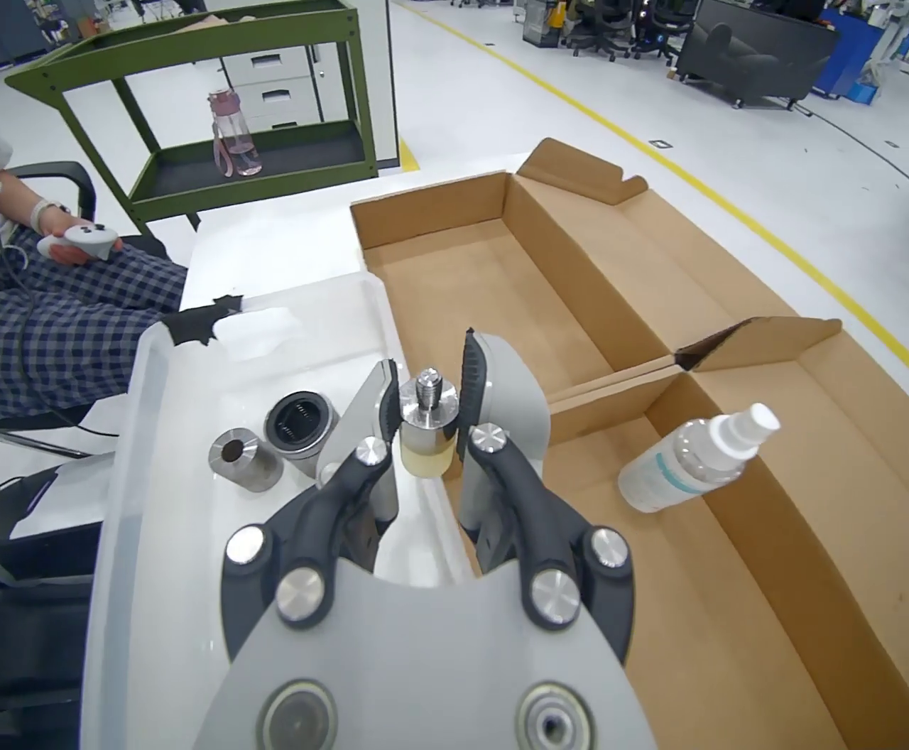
How far from the camera would you say the green cart is? Tell me briefly.
Answer:
The camera is 652 mm from the green cart.
Could you tell me the width of the white spray bottle? Tell me briefly.
Answer:
Roughly 41 mm.
distance the white spray bottle at (692, 457) and the solid cylinder at (241, 460)
Tell me briefly.
Answer:
301 mm or so.
How far does the solid cylinder lie from the point of view of this shot? Tell me briefly.
Answer:
I'd estimate 253 mm.
